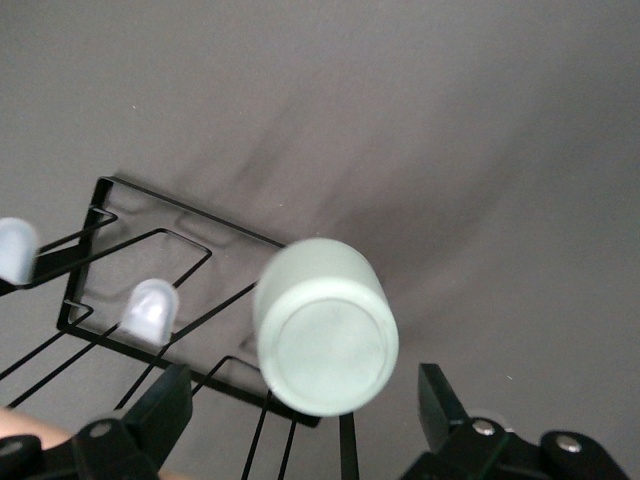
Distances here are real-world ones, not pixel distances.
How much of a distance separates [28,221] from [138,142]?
0.110 metres

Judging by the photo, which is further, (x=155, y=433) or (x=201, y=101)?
(x=201, y=101)

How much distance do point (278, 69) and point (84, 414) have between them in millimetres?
330

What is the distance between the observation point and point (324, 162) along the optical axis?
11.68 inches

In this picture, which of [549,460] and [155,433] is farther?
[155,433]

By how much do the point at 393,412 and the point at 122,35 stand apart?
1.203ft

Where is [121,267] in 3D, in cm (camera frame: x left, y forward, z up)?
(16.2, 31.0, -2.1)

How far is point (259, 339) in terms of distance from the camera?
0.152 meters

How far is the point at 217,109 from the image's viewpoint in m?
0.290

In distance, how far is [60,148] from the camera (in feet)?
0.966

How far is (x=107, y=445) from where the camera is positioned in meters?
0.098

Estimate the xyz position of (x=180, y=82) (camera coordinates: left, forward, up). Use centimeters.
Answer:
(10.6, 28.7, 11.9)

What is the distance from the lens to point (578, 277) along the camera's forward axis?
0.312m

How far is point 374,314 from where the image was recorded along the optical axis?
14.9 centimetres

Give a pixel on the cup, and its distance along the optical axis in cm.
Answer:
(325, 324), 14.8 cm

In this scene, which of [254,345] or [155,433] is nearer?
[155,433]

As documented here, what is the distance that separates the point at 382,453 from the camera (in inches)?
13.28

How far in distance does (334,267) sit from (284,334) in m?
0.034
